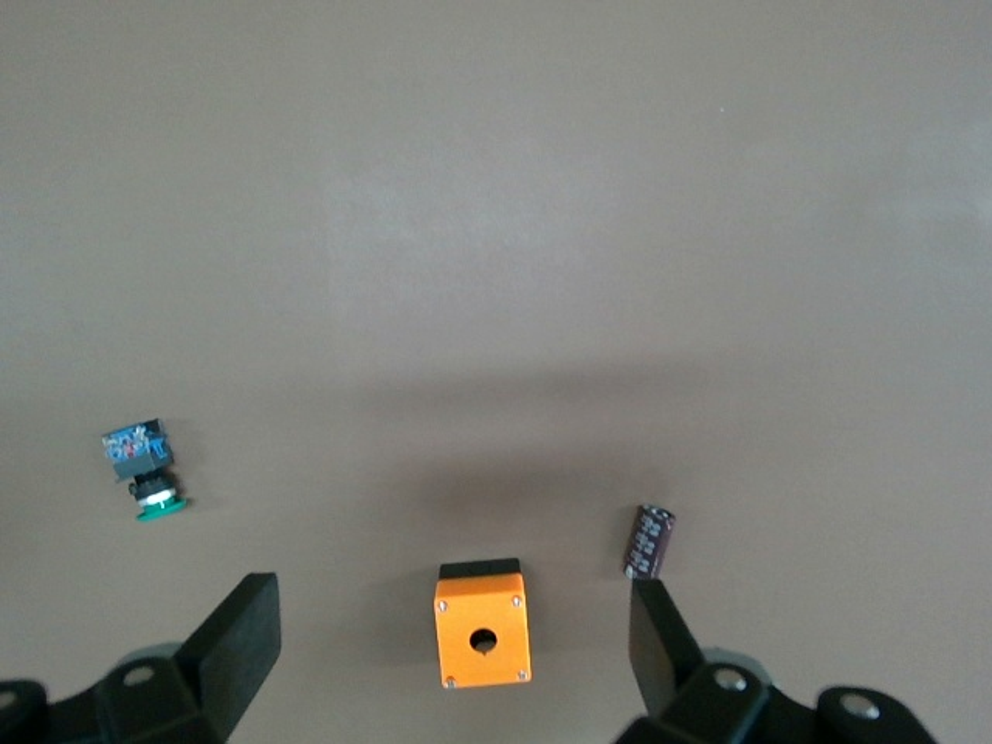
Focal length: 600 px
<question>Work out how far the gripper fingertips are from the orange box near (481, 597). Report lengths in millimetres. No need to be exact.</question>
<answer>329</answer>
